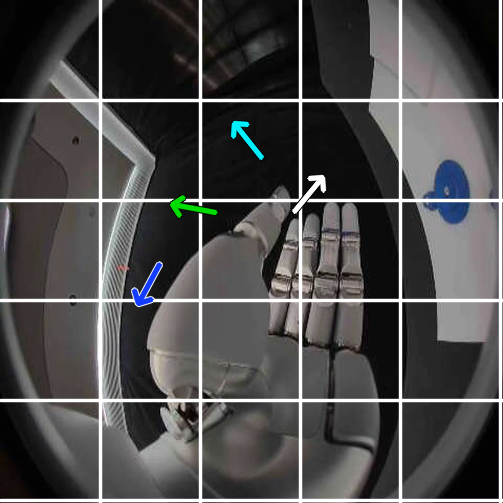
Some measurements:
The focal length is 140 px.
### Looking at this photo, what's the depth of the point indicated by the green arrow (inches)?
Around 39.1 in.

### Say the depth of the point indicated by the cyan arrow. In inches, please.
It's about 37.8 in away.

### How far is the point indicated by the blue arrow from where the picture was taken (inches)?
35.6 in, roughly.

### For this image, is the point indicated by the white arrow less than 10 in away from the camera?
No.

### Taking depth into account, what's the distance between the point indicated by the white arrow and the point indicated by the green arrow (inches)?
Estimated: 41.4 in.

